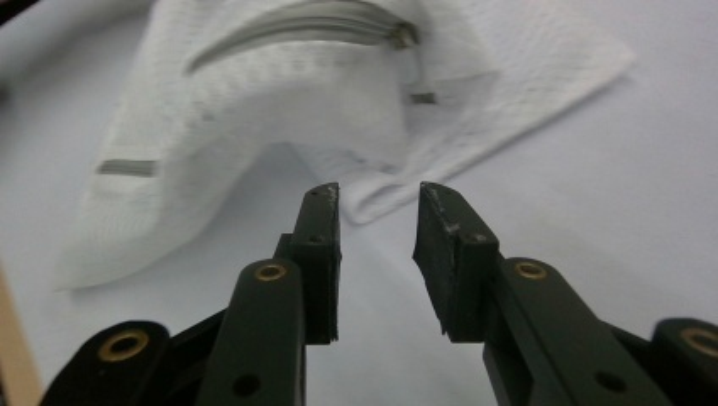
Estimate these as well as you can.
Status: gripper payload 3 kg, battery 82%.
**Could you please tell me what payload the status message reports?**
The reported gripper payload is 3 kg.

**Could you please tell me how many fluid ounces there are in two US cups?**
There are 16 US fluid ounces in two US cups.

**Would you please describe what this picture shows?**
A dark two-fingered gripper is open above a pale surface, with a crumpled white mesh fabric item with a grey zip lying just beyond it.

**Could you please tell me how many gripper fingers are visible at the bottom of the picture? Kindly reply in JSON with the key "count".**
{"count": 2}

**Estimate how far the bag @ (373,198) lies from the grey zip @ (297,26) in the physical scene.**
8.4cm

